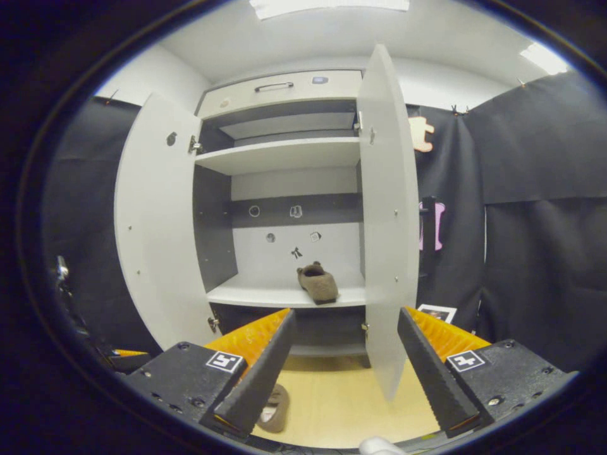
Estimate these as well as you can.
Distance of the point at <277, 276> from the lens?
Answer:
72.4 centimeters.
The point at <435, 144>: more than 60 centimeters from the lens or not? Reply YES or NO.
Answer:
YES
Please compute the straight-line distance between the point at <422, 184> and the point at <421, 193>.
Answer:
It's about 5.7 centimeters.
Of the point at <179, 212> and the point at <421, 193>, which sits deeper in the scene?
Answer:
Looks like the point at <421, 193>.
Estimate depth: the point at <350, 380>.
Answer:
It's 43.0 centimeters away.
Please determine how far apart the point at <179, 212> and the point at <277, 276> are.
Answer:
43.4 centimeters
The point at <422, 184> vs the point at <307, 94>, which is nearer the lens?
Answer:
The point at <307, 94>, it seems.
